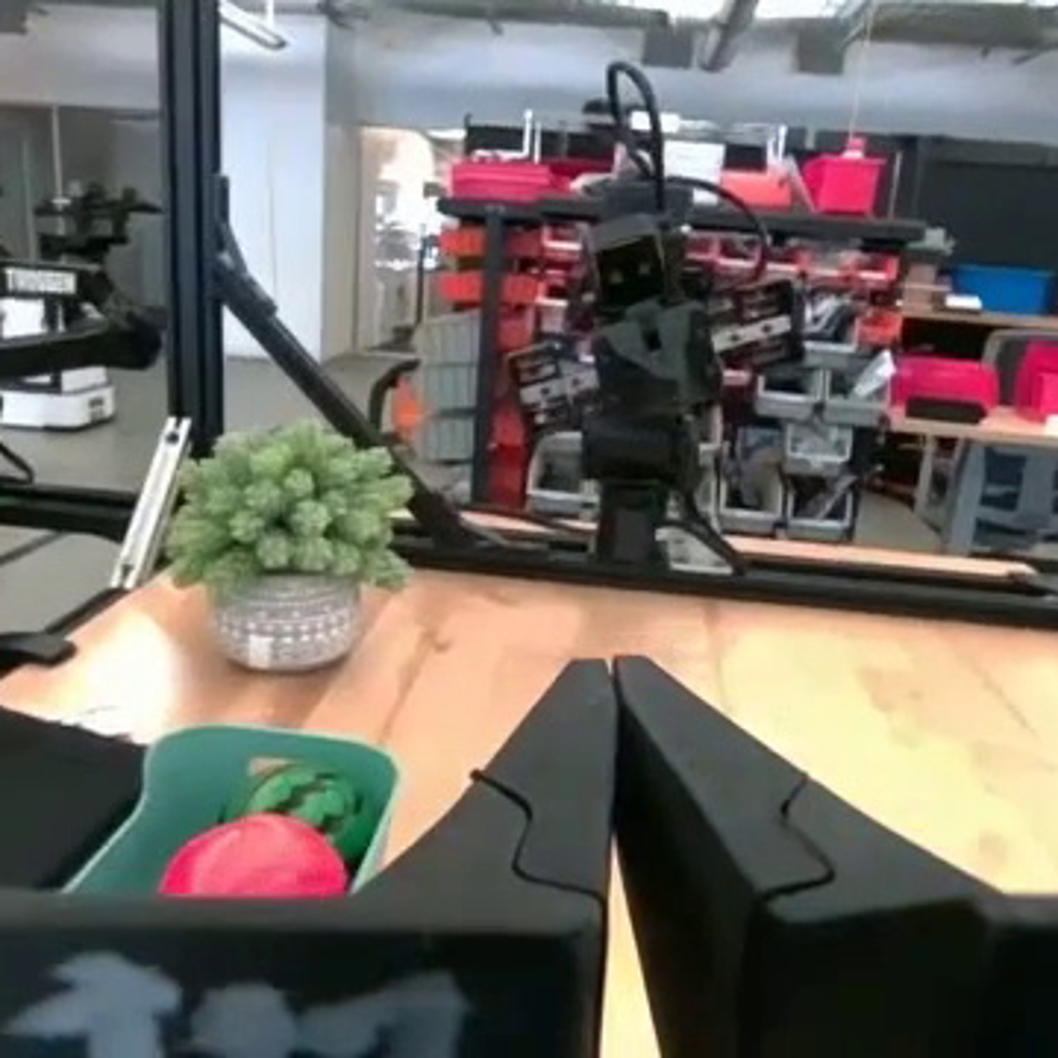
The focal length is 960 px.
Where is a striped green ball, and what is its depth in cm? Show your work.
Position in the image: (304, 792)
Opposite edges: (251, 782), (373, 833)
Apparent span = √((373 - 251)² + (833 - 782)²) = 132 px
Physical span ≈ 4.9 cm
Distance = focal length × physical span / apparent span = 960 × 4.9 / 132 = 35.6 cm
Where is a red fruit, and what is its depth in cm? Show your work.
Position in the image: (263, 856)
Opposite edges: (174, 856), (339, 856)
Apparent span = 339 - 174 = 165 px
Physical span ≈ 5.1 cm
Distance = focal length × physical span / apparent span = 960 × 5.1 / 165 = 29.7 cm
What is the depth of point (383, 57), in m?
4.50
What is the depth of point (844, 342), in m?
2.06
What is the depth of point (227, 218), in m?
0.73
